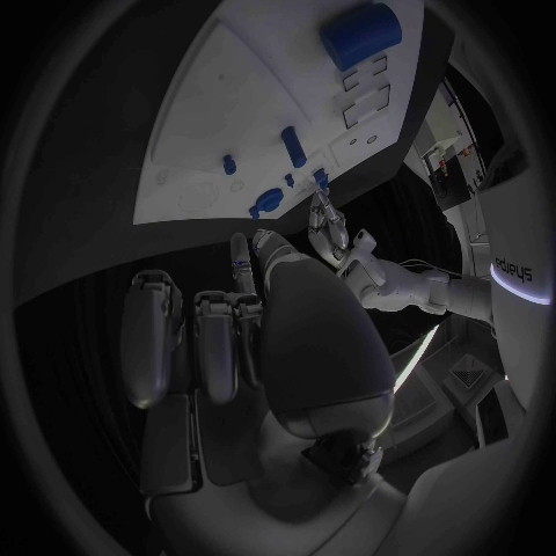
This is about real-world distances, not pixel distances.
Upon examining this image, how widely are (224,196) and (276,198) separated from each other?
0.363ft

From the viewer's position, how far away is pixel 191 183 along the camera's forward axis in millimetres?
173

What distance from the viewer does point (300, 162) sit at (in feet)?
0.48

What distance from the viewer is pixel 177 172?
143 mm

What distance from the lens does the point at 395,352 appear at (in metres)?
1.01

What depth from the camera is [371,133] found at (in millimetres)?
198

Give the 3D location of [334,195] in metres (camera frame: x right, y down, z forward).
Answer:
(0.215, -0.236, 0.505)

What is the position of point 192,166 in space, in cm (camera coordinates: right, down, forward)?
(-8.5, -9.3, 13.3)

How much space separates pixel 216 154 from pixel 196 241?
25.6cm

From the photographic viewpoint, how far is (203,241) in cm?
37.7

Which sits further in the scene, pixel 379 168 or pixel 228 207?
pixel 379 168

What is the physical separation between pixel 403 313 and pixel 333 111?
1298 millimetres

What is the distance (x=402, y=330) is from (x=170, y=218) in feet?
4.86

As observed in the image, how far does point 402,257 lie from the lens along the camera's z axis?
999 mm

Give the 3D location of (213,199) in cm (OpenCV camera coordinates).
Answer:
(-10.0, -10.2, 23.2)

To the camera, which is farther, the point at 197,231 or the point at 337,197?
the point at 337,197

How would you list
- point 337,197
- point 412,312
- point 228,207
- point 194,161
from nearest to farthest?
point 194,161 → point 228,207 → point 337,197 → point 412,312

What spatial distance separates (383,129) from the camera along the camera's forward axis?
0.19 metres

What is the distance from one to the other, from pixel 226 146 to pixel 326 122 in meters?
0.14

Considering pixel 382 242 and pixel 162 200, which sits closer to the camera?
pixel 162 200

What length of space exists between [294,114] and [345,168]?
0.832 feet

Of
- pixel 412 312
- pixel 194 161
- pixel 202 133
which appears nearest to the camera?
pixel 202 133

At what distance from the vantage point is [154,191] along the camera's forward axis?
14.6 cm
